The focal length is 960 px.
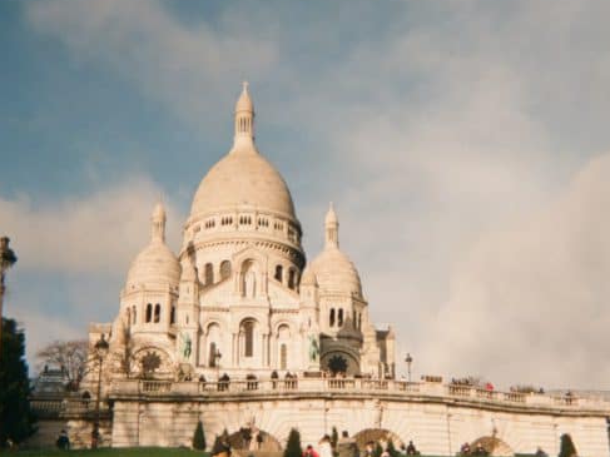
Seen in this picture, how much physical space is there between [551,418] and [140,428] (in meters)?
19.3

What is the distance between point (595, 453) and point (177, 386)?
20174mm

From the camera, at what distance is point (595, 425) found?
149ft

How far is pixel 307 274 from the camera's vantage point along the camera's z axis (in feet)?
236

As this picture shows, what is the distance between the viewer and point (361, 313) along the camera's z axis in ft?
254

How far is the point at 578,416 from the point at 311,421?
552 inches

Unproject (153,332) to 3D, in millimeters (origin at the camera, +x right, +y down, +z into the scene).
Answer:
(-11774, 8117, 74269)

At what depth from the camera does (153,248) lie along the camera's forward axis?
80.1 m

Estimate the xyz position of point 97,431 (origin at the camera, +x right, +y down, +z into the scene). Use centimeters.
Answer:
(-862, 842, 3938)

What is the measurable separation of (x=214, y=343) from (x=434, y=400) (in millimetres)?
31509

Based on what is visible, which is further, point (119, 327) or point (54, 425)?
point (119, 327)

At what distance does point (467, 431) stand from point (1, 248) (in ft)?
88.7

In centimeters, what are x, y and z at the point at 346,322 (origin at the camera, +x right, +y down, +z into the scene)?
(329, 751, 7583)

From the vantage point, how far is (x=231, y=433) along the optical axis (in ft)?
134

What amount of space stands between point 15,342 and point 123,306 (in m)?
37.2

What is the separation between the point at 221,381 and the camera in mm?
41947

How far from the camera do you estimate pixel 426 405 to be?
41376 mm

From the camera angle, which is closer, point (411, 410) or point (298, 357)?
point (411, 410)

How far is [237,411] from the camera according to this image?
41.3 m

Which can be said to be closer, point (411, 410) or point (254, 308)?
point (411, 410)

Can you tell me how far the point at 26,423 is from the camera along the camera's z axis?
131 ft
